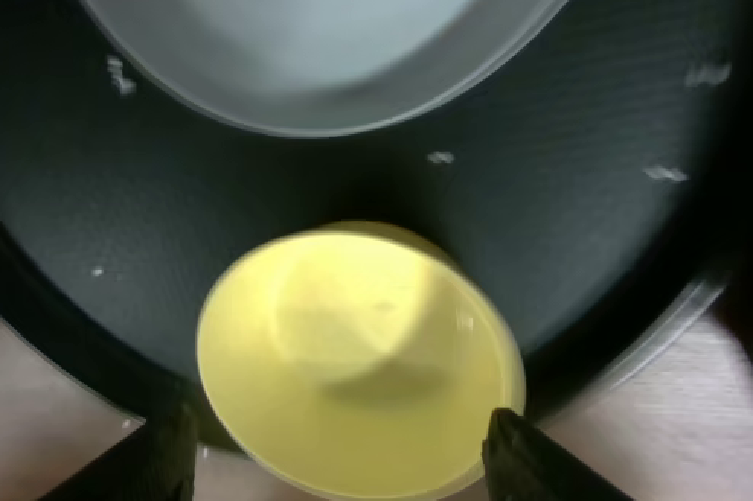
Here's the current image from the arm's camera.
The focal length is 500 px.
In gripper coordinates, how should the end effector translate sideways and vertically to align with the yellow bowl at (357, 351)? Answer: right by 0.3 in / down by 2.6 in
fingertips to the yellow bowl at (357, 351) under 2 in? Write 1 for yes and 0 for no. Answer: 0
